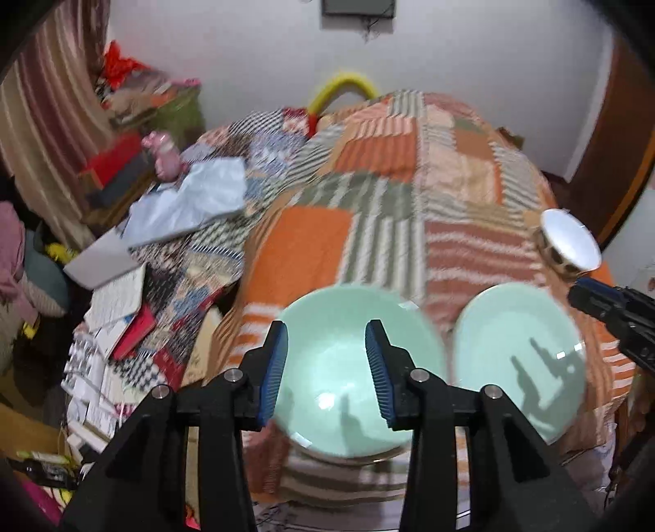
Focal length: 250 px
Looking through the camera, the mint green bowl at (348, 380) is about nineteen centimetres away.
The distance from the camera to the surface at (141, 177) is seventy-five centimetres.
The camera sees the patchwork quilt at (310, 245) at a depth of thirty-three centimetres.
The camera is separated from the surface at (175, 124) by one hundred six centimetres.
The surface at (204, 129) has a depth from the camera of one hundred forty-five centimetres.
